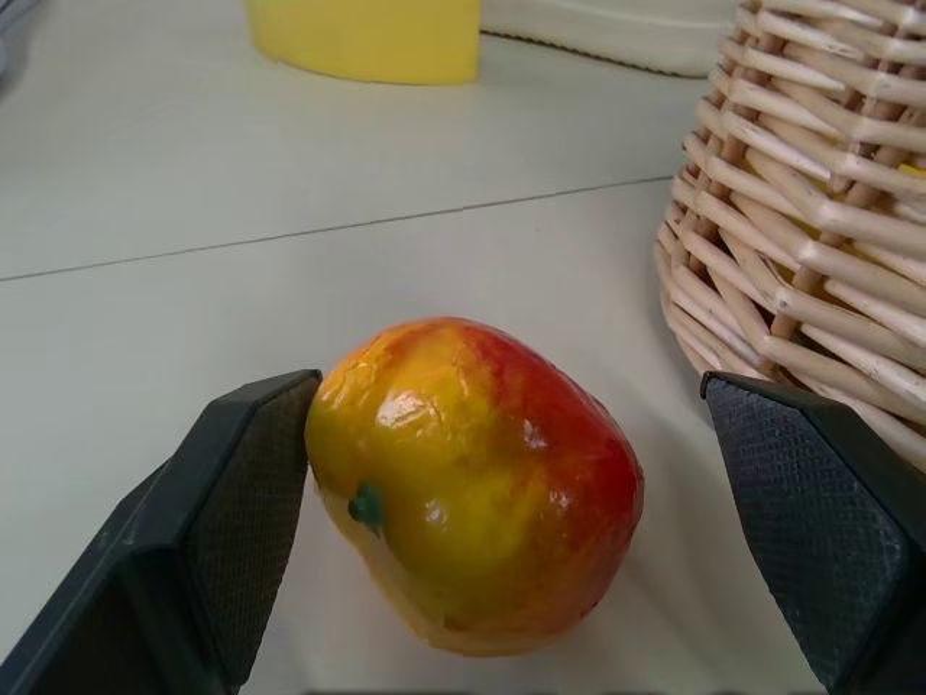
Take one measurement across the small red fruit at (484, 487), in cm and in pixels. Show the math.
True span: about 5.3 cm
Edges: (379, 335), (578, 623)
Span in pixels = sqrt((578 - 379)^2 + (623 - 335)^2) = 350 px
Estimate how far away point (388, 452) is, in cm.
7.9
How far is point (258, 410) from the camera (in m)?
0.080
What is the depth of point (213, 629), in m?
0.063
